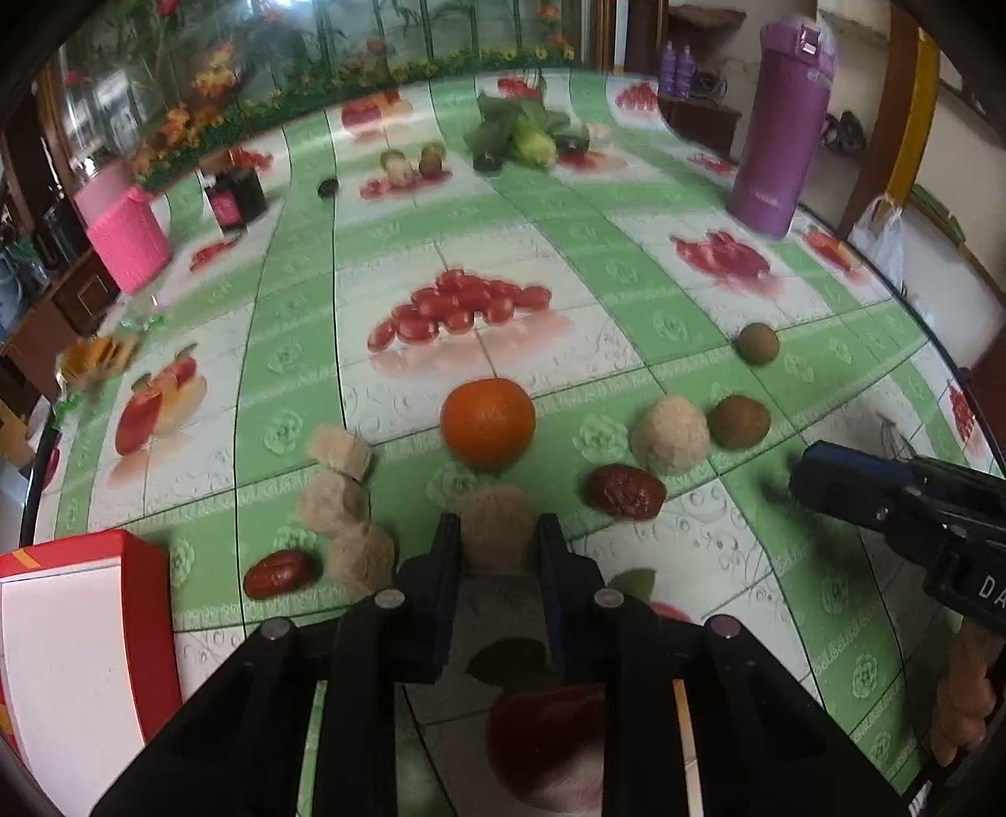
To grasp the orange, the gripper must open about 1.2 inches.
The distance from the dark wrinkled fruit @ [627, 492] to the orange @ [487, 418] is 2.0 inches.
